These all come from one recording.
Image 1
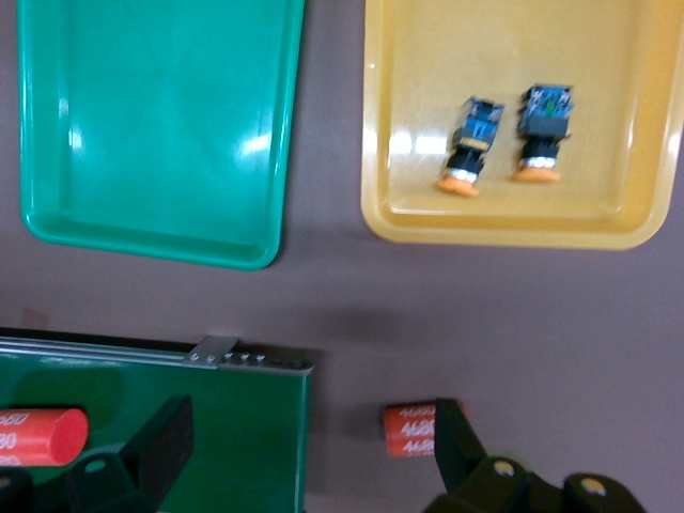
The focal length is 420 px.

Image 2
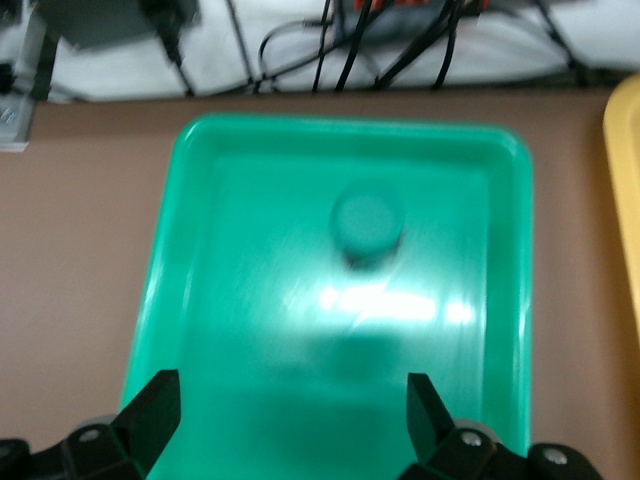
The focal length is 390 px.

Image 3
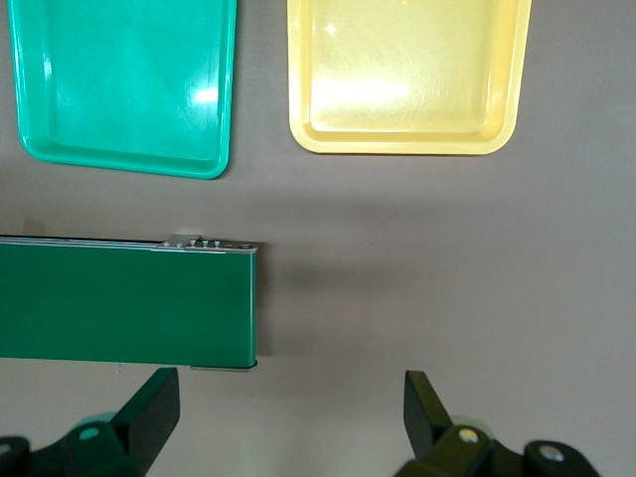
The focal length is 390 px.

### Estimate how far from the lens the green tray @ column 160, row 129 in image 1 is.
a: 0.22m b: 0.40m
b

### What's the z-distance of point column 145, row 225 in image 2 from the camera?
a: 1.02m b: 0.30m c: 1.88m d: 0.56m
b

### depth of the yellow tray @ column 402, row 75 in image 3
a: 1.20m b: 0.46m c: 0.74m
b

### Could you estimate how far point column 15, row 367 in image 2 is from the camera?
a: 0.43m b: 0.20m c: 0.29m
c

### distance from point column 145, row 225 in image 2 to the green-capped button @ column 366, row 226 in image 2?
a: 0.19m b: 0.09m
a

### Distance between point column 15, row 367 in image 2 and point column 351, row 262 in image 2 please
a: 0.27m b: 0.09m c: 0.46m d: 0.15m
a

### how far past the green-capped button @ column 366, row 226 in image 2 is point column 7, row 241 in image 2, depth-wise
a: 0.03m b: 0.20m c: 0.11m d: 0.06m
c

